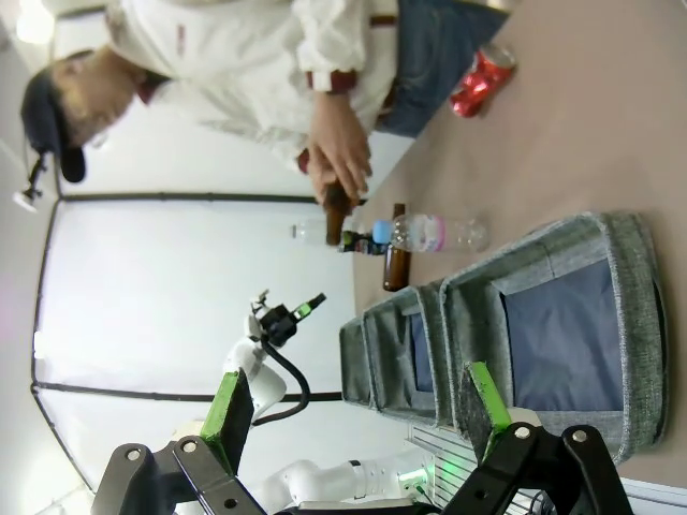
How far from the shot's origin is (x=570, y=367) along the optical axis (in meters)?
0.372

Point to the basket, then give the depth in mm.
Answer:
[638, 322], 245 mm

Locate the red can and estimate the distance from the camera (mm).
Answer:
(481,81), 482 mm

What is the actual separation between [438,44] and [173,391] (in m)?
1.502

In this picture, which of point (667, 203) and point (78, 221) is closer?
point (667, 203)

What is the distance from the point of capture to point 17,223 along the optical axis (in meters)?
1.406

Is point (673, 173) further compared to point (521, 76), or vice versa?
point (521, 76)

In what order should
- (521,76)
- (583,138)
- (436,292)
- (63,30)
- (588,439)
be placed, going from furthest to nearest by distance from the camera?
(63,30), (436,292), (521,76), (583,138), (588,439)

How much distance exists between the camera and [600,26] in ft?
0.981

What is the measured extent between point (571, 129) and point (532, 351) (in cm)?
27.2

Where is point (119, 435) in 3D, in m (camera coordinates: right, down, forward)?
(-0.982, 0.742, 1.391)

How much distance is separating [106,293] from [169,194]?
54.8 centimetres

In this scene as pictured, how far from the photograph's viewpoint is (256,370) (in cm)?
101.3

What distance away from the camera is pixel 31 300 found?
1432 millimetres

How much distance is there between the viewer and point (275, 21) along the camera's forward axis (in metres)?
0.573

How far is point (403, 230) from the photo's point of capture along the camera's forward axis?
539 millimetres

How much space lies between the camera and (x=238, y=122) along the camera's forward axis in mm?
763

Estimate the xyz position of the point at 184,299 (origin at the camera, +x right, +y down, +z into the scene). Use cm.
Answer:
(-68.1, 14.6, 155.6)

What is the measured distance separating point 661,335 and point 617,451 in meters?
0.115
